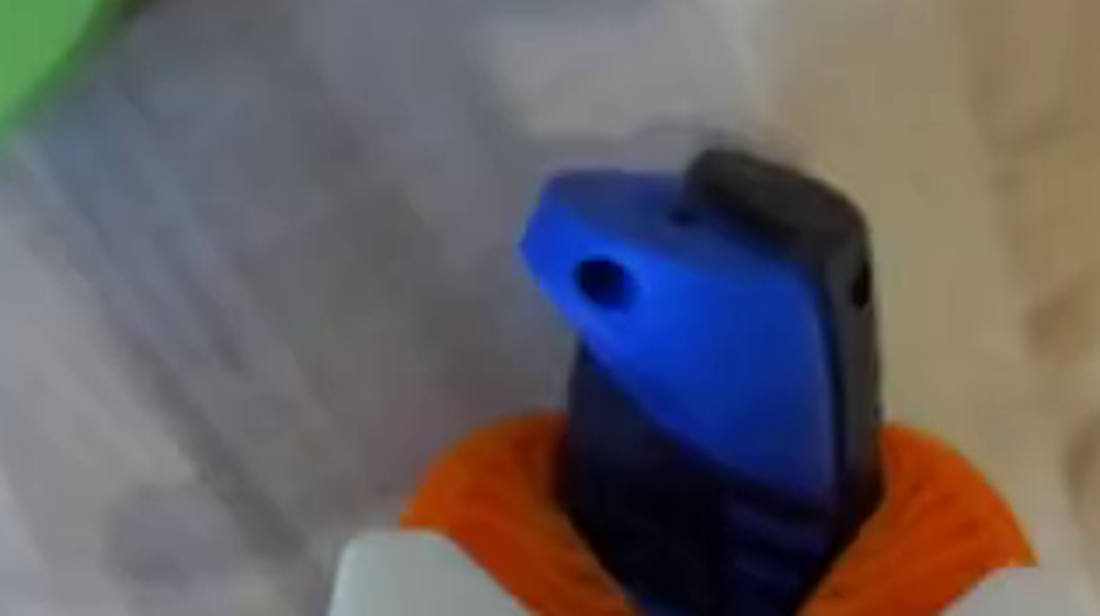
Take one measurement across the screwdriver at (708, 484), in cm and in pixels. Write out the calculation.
Physical size ≈ 4.2 cm
Edges: (566, 505), (880, 459)
Apparent size = sqrt((880 - 566)^2 + (505 - 459)^2) = 317 px
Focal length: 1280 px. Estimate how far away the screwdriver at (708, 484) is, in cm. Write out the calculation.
Depth = focal length * physical size / apparent size = 1280 * 4.2 / 317 = 17.0 cm
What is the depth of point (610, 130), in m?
0.188
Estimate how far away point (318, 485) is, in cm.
19.1
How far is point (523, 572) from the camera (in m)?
0.155
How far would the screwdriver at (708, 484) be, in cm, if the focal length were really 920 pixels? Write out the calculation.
Depth = focal length * physical size / apparent size = 920 * 4.2 / 317 = 12.2 cm
